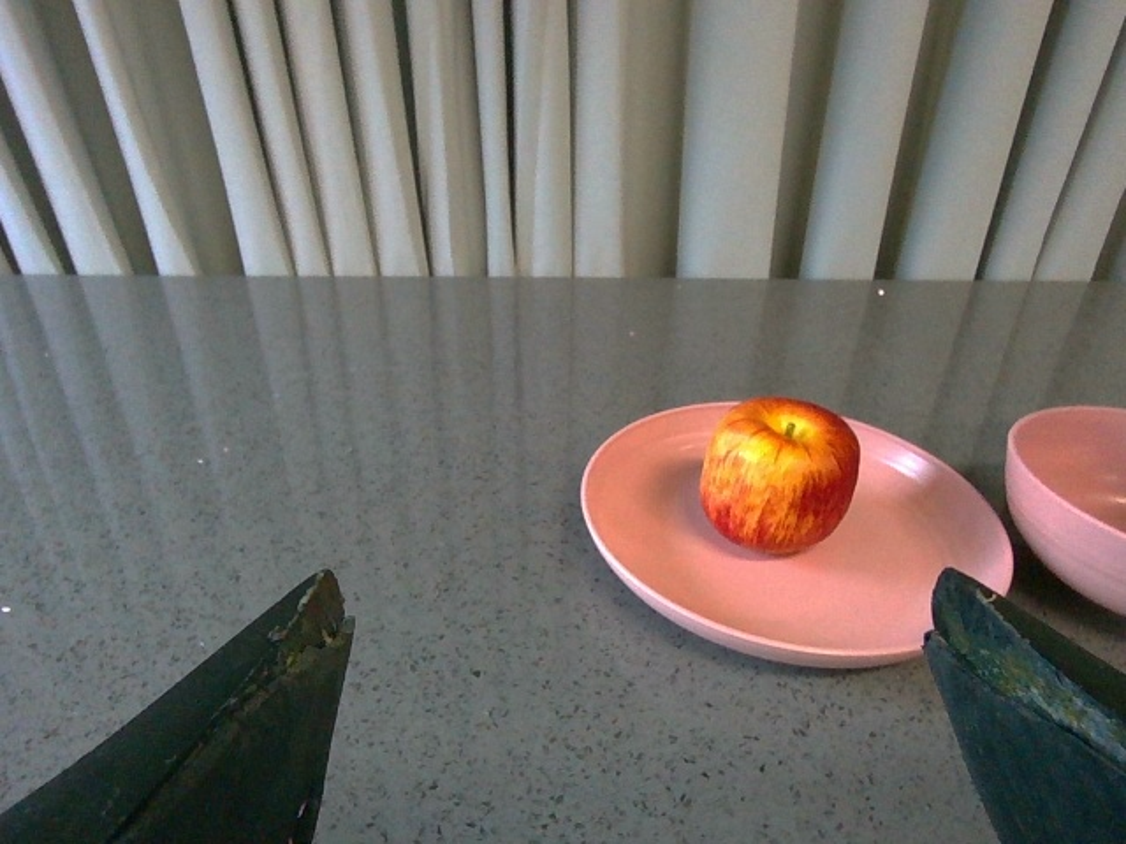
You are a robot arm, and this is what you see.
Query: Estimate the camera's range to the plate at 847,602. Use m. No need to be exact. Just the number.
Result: 0.31
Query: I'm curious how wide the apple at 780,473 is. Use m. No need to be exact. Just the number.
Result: 0.07
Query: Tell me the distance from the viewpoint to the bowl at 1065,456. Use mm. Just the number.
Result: 358
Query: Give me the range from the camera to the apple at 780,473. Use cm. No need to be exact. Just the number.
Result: 30
